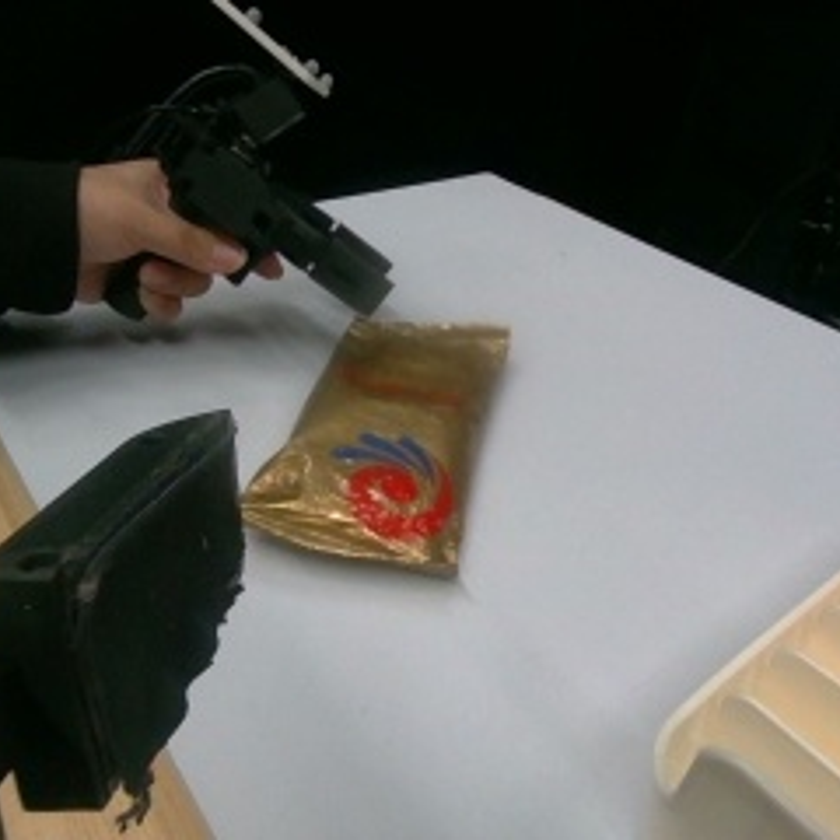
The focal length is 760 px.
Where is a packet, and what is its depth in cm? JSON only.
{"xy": [386, 449], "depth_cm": 34.0}
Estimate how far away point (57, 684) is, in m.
0.06
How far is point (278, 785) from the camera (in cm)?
23.6
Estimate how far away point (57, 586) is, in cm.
6.0
